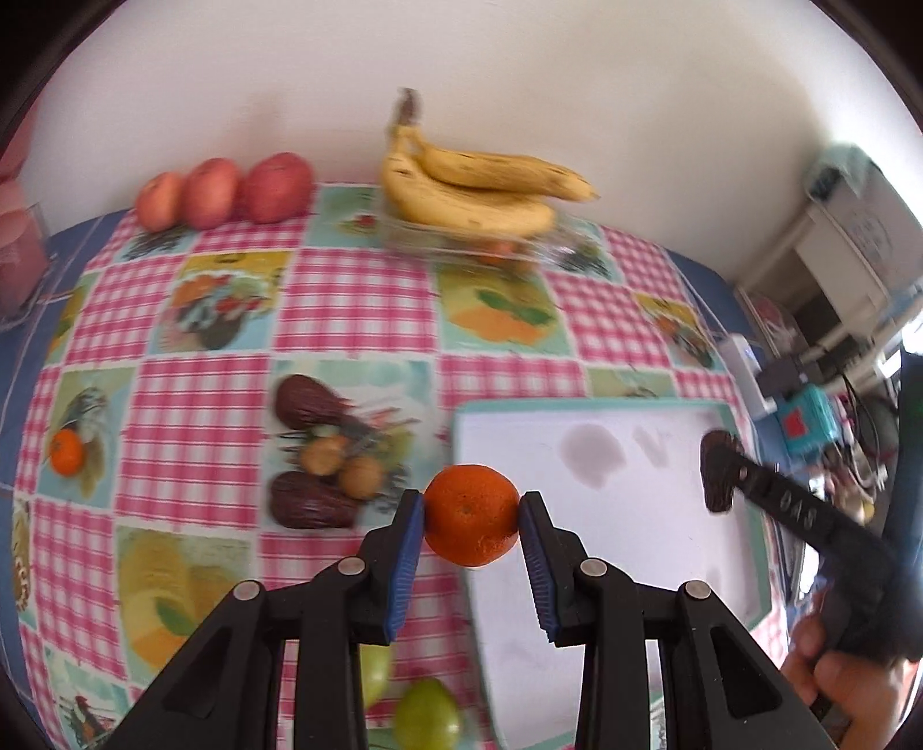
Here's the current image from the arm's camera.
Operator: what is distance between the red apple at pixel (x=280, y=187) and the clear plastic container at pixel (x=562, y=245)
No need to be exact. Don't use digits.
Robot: Twenty-seven centimetres.
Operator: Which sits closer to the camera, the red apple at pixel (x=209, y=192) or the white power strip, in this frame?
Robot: The red apple.
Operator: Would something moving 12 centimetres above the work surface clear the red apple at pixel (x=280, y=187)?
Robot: Yes.
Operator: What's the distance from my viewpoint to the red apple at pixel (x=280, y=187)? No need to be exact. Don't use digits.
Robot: Twenty-five centimetres.
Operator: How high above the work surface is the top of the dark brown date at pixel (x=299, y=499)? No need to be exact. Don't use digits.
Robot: Three centimetres.
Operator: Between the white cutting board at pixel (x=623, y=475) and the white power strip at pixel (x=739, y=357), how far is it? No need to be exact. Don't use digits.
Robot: Twenty-nine centimetres.
